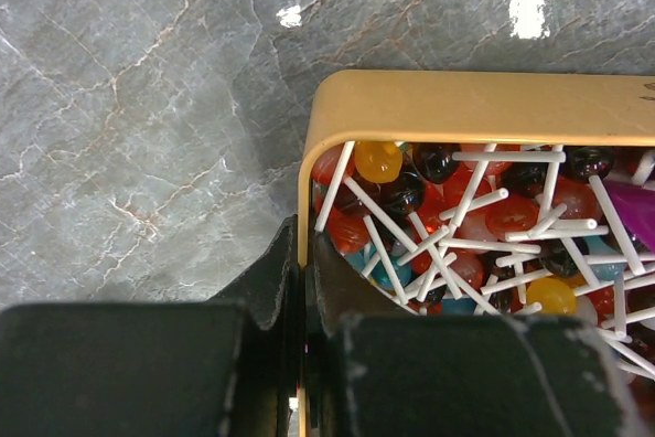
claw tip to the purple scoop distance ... 10.2cm
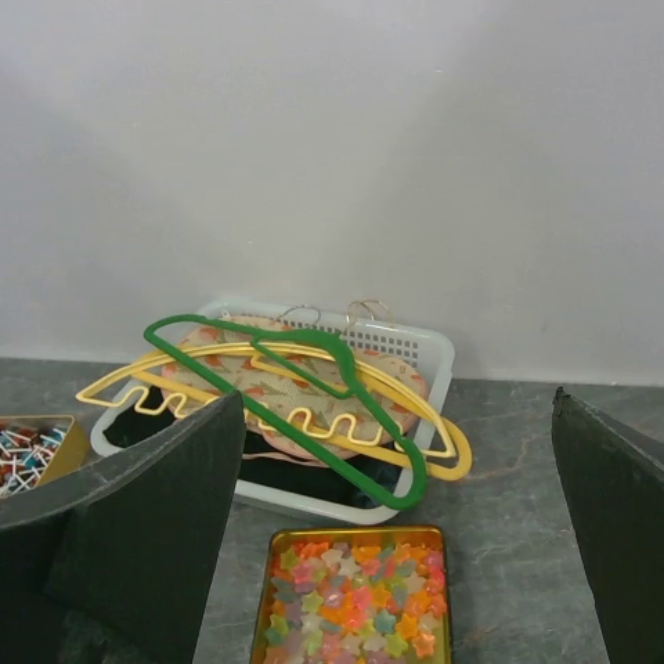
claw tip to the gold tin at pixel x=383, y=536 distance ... 43.4cm
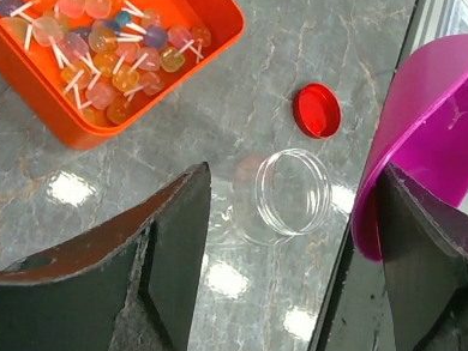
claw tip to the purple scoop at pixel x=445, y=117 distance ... 8.6cm
